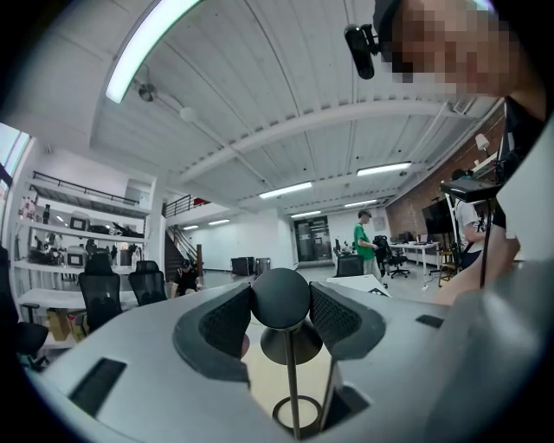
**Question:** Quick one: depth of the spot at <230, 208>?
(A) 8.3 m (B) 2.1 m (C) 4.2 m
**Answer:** (C) 4.2 m

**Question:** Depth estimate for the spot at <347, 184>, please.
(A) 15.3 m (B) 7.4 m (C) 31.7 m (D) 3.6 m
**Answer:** (D) 3.6 m

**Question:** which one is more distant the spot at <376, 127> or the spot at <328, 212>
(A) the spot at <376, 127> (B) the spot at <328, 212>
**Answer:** (B) the spot at <328, 212>

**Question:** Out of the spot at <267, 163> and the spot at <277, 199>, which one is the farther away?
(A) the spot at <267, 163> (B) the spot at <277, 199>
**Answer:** (B) the spot at <277, 199>

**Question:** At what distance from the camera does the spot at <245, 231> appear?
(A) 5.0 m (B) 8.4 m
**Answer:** (A) 5.0 m

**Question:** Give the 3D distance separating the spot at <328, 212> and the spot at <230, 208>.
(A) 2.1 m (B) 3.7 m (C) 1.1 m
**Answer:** (B) 3.7 m

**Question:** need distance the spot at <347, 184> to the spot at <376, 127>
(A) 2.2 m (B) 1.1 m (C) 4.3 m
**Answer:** (A) 2.2 m

